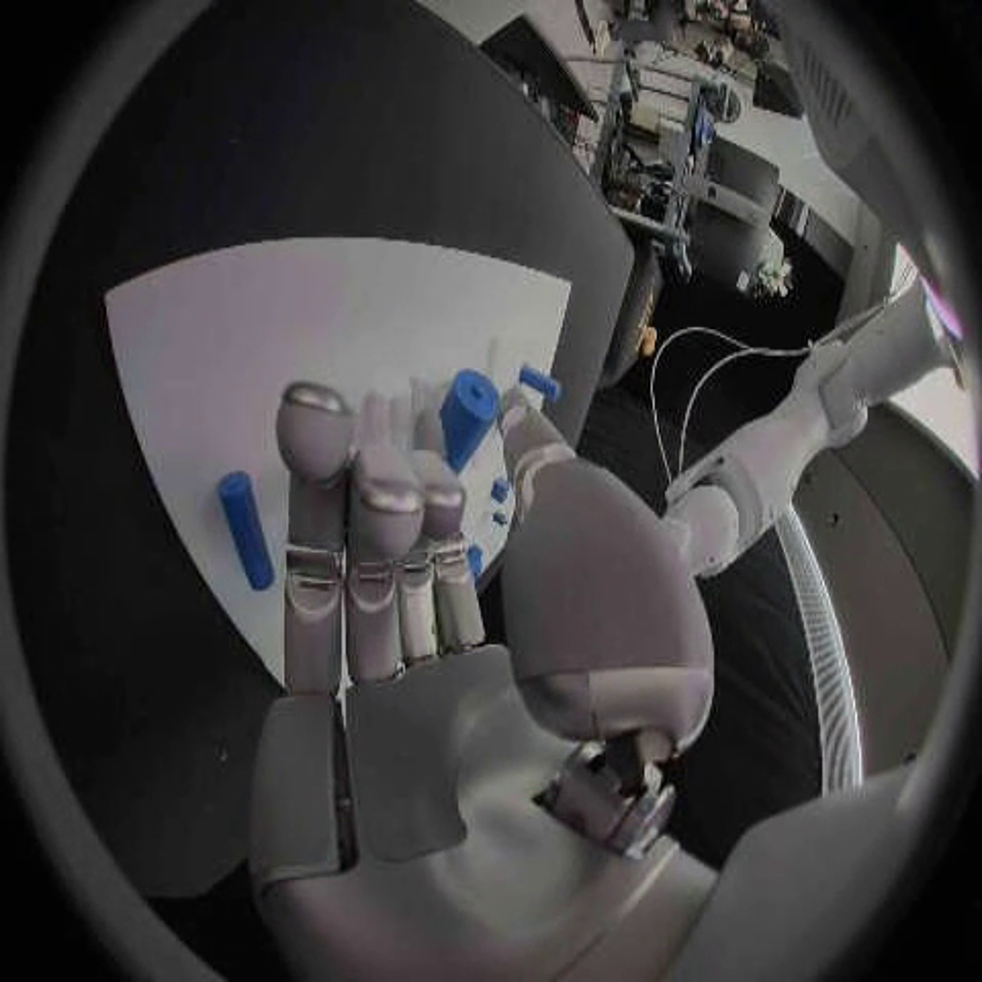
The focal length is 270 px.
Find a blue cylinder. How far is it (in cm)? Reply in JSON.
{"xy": [469, 410], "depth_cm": 15.6}
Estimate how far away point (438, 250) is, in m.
0.128
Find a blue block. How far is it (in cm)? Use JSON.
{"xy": [551, 389], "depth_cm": 24.5}
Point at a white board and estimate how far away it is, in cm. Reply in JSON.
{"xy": [377, 311], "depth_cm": 11.7}
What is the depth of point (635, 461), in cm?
182.7
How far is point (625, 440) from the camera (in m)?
2.013
